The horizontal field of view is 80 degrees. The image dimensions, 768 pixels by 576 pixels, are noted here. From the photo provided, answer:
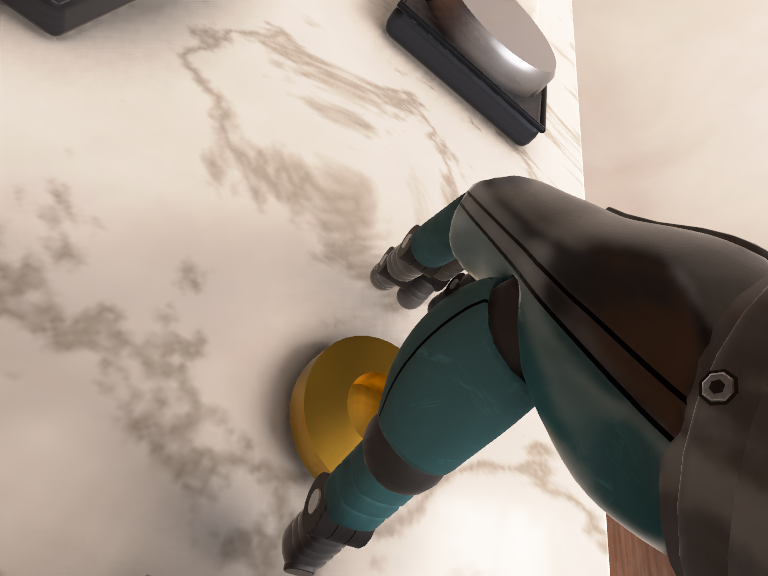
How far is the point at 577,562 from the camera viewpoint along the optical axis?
0.762ft

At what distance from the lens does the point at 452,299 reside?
9.6cm

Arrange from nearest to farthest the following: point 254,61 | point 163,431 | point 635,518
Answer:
1. point 635,518
2. point 163,431
3. point 254,61

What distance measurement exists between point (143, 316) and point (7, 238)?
5.1 centimetres

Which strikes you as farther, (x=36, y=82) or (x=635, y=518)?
(x=36, y=82)

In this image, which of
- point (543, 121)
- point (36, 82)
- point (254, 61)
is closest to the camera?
point (36, 82)

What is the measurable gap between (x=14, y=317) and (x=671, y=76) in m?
1.85

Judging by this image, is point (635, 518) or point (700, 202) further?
point (700, 202)

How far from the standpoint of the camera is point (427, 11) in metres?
0.40

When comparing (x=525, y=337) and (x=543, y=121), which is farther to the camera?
(x=543, y=121)

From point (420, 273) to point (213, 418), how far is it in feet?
0.32

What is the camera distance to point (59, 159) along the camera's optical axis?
0.18 m

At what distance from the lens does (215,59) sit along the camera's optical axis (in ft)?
0.85

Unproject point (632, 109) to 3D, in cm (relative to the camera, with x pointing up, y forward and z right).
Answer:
(62.5, 159.2, 87.1)

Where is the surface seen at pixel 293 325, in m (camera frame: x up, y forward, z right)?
(-0.017, 0.206, -0.041)

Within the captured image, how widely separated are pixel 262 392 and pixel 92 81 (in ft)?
0.53

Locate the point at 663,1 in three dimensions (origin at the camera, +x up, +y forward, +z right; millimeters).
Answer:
(857, 1359, 836)

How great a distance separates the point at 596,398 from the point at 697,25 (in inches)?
70.90

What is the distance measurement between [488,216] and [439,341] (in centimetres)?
3.7

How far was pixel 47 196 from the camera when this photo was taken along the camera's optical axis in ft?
0.57

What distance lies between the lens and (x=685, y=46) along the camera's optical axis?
4.671ft

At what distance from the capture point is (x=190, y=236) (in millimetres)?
198

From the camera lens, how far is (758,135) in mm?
1549
